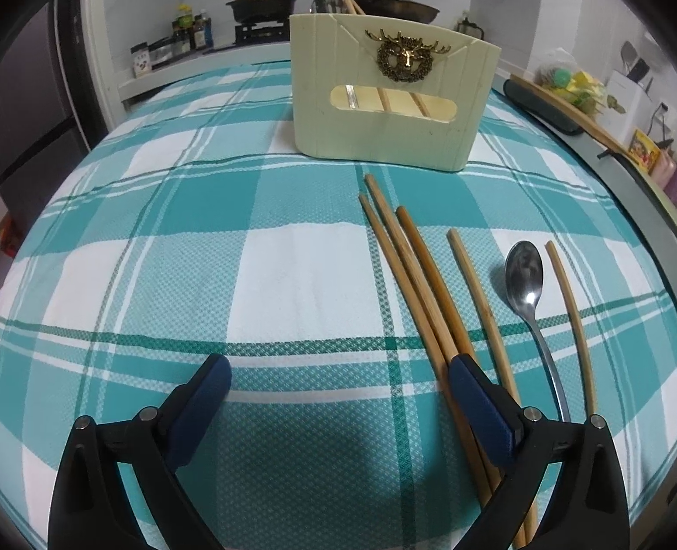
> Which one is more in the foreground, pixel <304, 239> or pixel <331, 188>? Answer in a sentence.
Pixel <304, 239> is closer to the camera.
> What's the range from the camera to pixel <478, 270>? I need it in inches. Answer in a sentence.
I'd estimate 5.8 inches.
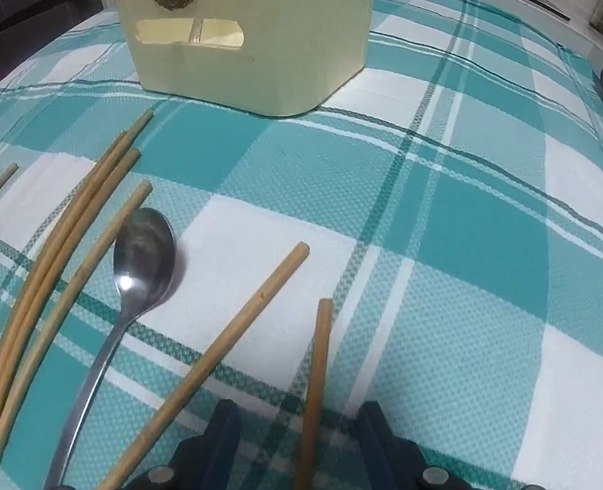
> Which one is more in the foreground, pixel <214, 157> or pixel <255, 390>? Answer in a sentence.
Pixel <255, 390> is closer to the camera.
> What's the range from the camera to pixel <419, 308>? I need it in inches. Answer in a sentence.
I'd estimate 5.4 inches.
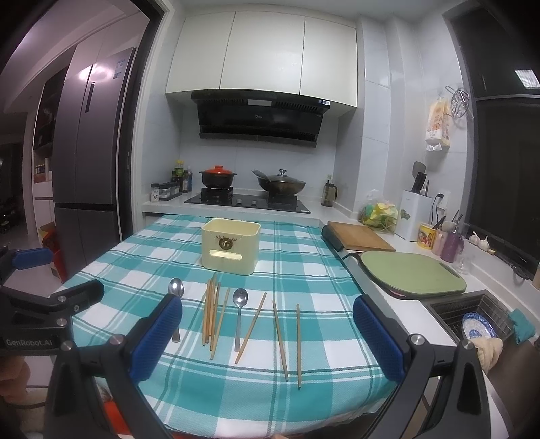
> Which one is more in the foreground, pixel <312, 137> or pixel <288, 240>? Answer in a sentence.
Pixel <288, 240> is closer to the camera.
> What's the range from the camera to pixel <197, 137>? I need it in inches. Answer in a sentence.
I'd estimate 57.6 inches.
